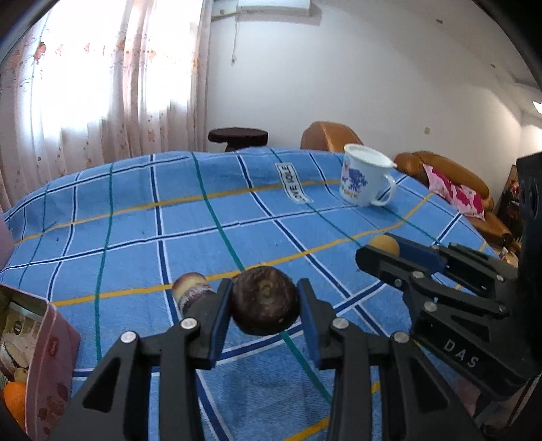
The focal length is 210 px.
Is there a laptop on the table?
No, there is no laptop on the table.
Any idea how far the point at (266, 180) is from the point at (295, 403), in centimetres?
Between the point at (266, 180) and the point at (295, 403), the distance is 32.2 centimeters.
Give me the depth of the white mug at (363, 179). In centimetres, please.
The camera's distance to the white mug at (363, 179) comes out to 32.6 centimeters.
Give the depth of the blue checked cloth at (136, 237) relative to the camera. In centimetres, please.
From where the picture was taken, the blue checked cloth at (136, 237) is about 22.8 centimeters away.
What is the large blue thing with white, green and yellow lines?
It is a checked cloth covering the table.
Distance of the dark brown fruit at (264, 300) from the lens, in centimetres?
The camera's distance to the dark brown fruit at (264, 300) comes out to 10.2 centimeters.
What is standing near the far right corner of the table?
It is a white mug with writing on it.
